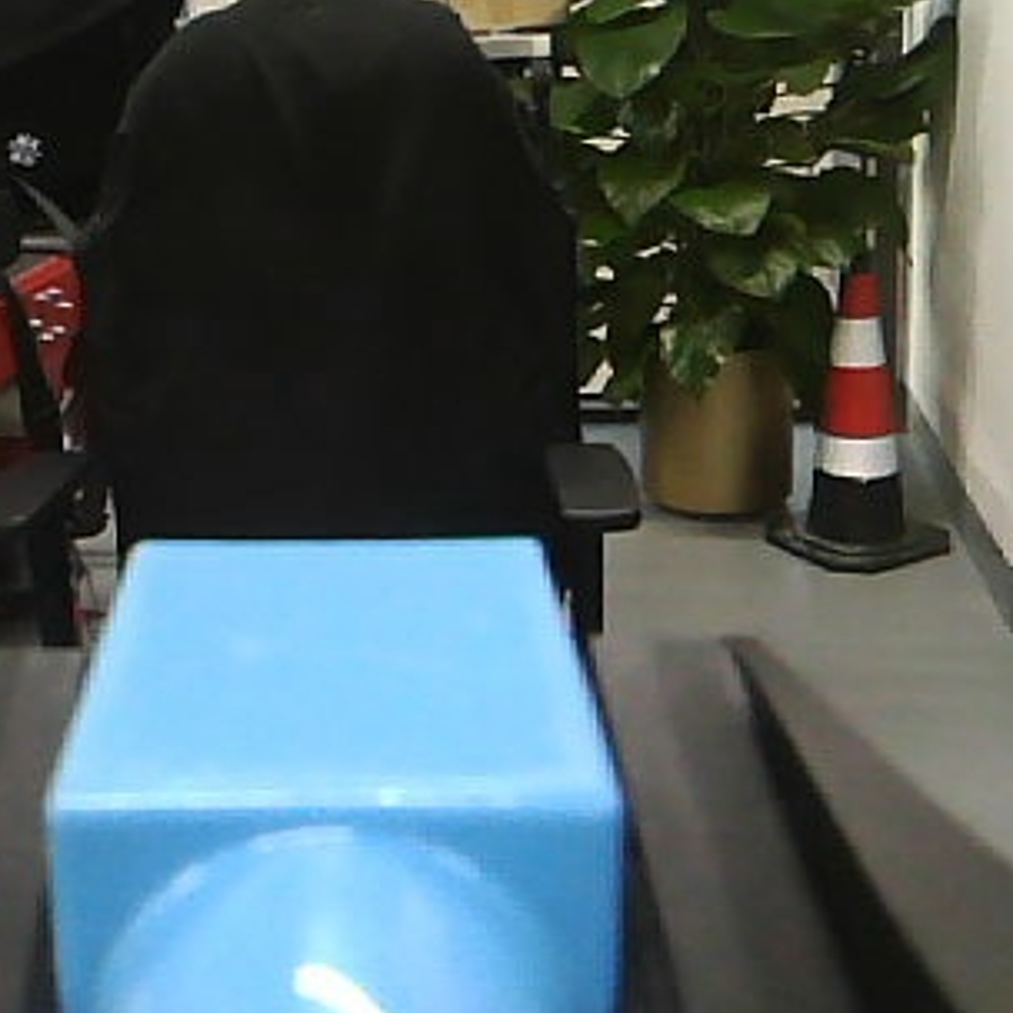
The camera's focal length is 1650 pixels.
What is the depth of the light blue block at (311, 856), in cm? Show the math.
True size ≈ 2.9 cm
Opposite edges: (48, 856), (628, 856)
Size in pixels = 628 - 48 = 580 px
Distance = focal length × true size / size in pixels = 1650 × 2.9 / 580 = 8.2 cm
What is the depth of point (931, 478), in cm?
296.5
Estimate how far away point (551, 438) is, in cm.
172.2
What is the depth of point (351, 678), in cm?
9.2
